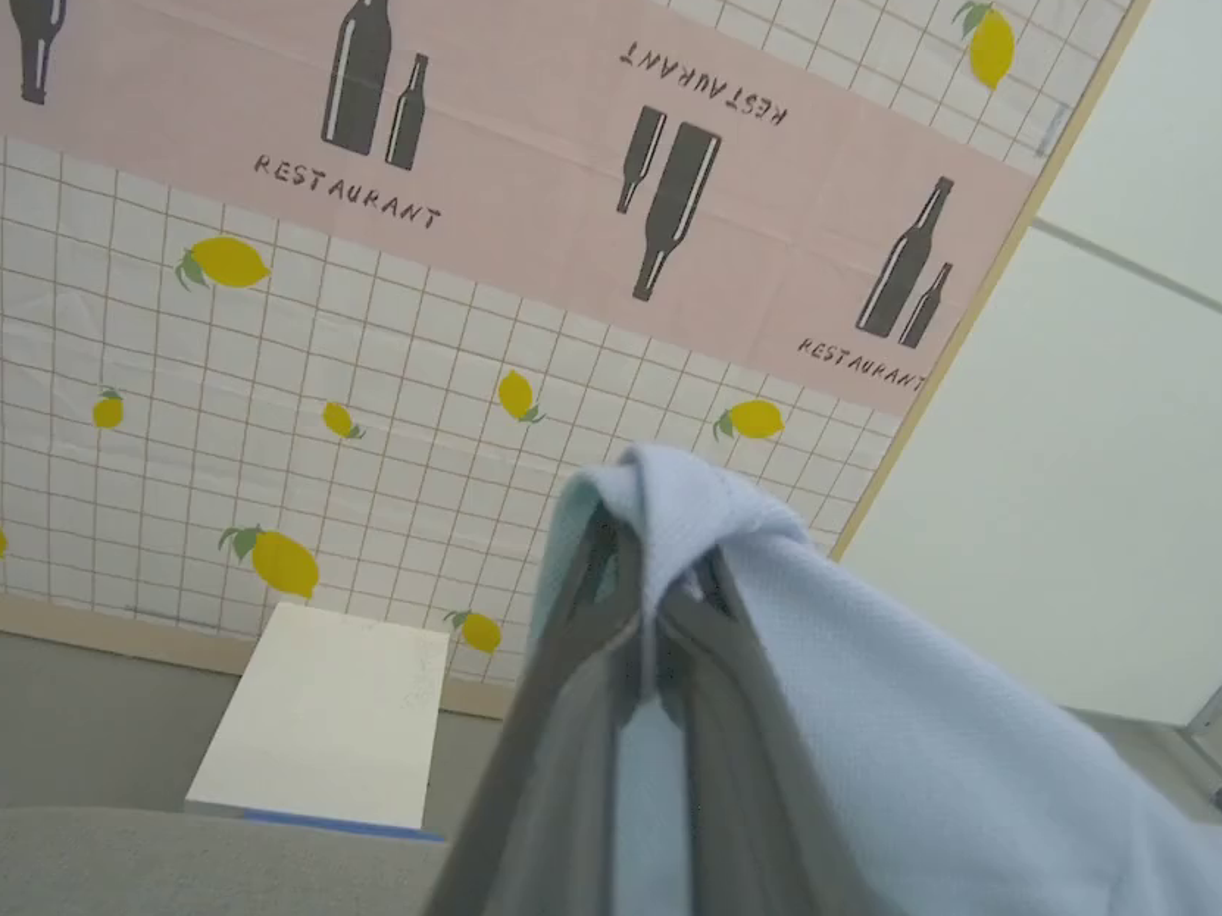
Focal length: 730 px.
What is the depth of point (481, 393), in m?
0.77
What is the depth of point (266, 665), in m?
0.78
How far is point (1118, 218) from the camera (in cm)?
95.2
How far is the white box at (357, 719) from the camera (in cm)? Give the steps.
Physical size: about 20.7 cm
Edge pixels: (232, 699), (436, 733)
Apparent size = sqrt((436 - 232)^2 + (733 - 699)^2) = 207 px
Depth = focal length * physical size / apparent size = 730 * 20.7 / 207 = 73.0 cm
